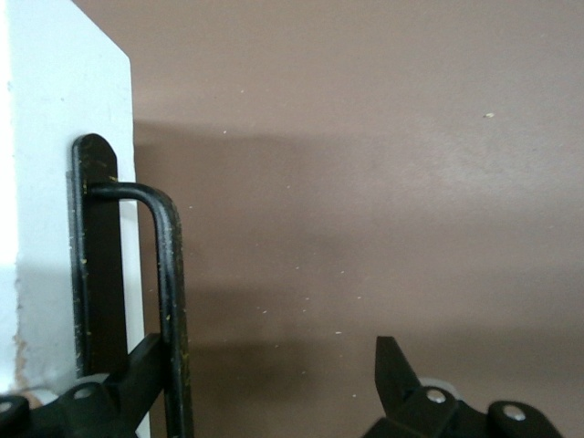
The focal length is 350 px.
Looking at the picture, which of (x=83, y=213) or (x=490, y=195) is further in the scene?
(x=490, y=195)

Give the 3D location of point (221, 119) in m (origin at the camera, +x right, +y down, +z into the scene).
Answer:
(-0.062, -0.087, 0.299)

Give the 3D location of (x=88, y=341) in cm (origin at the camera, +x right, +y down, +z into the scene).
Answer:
(-7.9, 4.6, 13.5)

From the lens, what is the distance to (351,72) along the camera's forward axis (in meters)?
0.294

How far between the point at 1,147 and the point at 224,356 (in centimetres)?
22.6

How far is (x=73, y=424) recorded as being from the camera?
0.304 feet

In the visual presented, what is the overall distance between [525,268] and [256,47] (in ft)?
0.940

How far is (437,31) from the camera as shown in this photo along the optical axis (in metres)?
0.290

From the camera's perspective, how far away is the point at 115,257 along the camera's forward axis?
15.4 cm

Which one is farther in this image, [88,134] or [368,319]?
[368,319]

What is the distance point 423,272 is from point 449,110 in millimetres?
134

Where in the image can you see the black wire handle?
(169, 301)

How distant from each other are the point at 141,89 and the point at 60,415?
0.274 m

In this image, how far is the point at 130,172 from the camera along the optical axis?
0.176m

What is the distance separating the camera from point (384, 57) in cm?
29.3

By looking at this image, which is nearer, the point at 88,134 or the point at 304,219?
the point at 88,134

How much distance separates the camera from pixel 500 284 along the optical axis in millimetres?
283

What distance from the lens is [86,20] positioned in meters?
0.159
